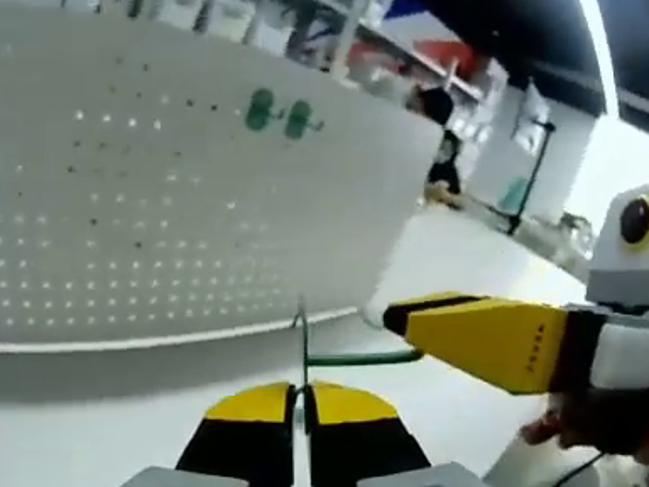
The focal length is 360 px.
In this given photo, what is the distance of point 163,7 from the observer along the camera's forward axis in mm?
1589

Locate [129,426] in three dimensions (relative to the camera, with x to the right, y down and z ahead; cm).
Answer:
(-20.0, 20.1, 30.5)

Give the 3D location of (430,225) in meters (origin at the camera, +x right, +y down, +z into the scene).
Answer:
(0.446, -0.069, 1.471)

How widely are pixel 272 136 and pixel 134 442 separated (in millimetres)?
364

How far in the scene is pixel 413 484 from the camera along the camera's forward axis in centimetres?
5.9

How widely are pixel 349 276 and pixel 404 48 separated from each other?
3091 mm

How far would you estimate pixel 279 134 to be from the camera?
0.382m

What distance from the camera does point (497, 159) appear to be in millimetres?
4931

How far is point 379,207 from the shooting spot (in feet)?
1.835

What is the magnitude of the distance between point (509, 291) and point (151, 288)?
42.51 inches

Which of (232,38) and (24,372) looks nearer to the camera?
(24,372)

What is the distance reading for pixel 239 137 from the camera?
35.4 cm

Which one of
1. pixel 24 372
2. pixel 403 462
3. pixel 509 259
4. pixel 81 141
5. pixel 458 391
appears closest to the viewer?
pixel 403 462

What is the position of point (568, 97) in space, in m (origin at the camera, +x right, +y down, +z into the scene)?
(3.724, -2.056, 4.136)

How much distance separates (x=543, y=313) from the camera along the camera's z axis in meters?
0.086

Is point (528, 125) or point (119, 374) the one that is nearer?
point (119, 374)

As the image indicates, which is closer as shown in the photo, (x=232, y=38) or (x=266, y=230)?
(x=266, y=230)

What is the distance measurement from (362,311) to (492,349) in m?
0.612

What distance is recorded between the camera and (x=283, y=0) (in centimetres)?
251.8

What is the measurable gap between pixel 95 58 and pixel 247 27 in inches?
84.61

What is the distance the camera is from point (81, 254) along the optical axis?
12.11 inches

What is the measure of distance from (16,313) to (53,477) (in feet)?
0.607

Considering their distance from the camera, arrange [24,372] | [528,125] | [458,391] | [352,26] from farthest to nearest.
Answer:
[352,26] > [528,125] > [458,391] > [24,372]
